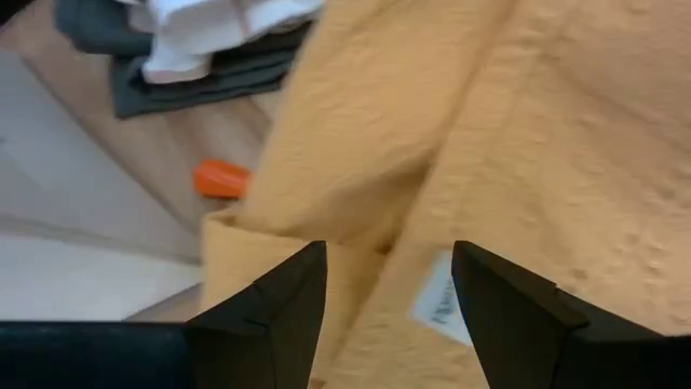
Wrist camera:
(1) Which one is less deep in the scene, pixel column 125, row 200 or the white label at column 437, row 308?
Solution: The white label at column 437, row 308.
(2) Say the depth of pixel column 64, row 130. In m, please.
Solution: 0.271 m.
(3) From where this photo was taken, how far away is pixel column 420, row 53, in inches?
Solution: 4.7 in.
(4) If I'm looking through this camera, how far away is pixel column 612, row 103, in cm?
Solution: 10.6 cm.
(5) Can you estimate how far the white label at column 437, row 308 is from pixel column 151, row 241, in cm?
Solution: 18.5 cm.
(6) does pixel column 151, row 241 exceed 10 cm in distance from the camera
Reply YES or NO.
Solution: YES.
